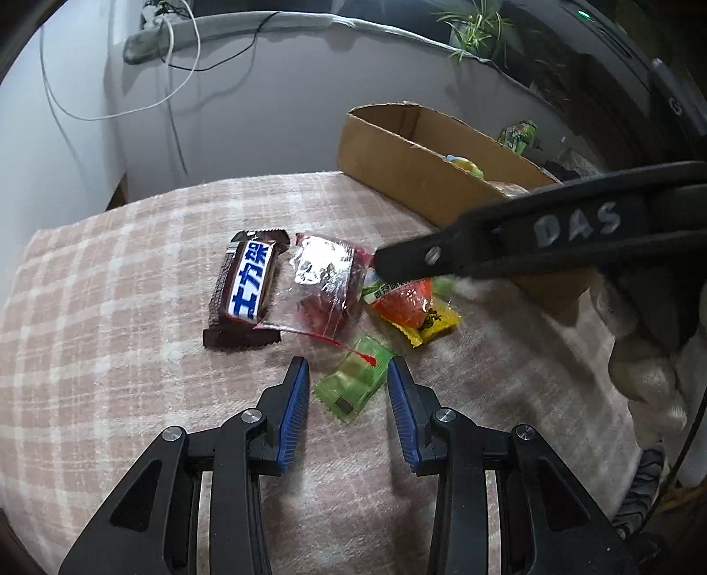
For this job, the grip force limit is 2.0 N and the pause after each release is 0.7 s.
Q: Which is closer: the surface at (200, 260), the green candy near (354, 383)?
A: the green candy near (354, 383)
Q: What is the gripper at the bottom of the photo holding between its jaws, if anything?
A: Nothing, its jaws are open
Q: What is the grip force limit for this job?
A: 2.0 N
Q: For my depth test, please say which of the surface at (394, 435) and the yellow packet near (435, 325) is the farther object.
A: the yellow packet near (435, 325)
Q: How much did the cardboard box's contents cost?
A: Can't tell from the photo
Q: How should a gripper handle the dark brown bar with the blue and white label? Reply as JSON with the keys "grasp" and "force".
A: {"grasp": "across the narrow sides of the bar", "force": "gentle, to avoid crushing it"}
